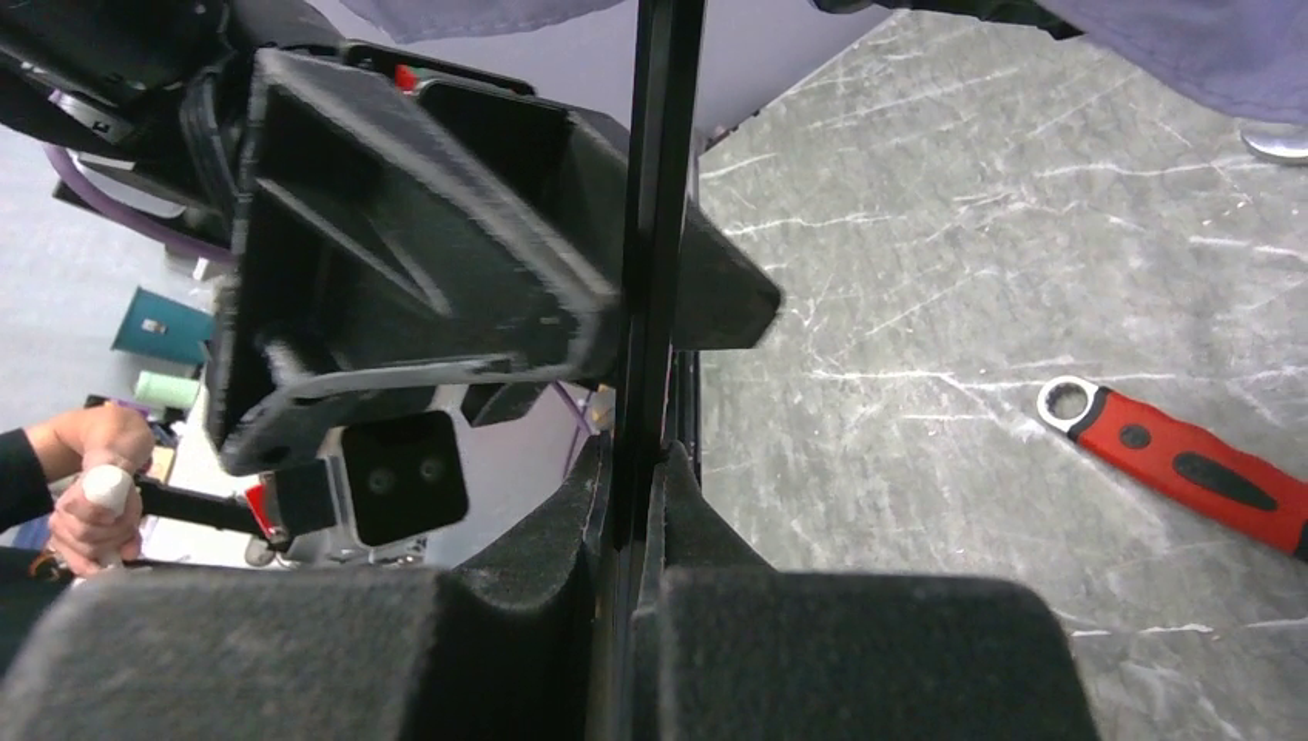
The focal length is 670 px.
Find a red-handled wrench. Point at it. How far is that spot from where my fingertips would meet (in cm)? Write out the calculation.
Where the fingertips would meet: at (640, 451), depth ≈ 14.9 cm
Red-handled wrench: at (1223, 482), depth ≈ 30.3 cm
Ahead = object depth − fingertip depth = 30.3 − 14.9 = 15.4 cm
Right of the fingertips ≈ 26.1 cm
Down from the fingertips ≈ 3.4 cm
Distance = √(ahead² + right² + down²) = √(15.4² + 26.1² + 3.4²) = 30.5 cm
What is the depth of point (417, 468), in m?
0.227
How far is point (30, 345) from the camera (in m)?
2.290
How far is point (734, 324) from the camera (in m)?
0.139
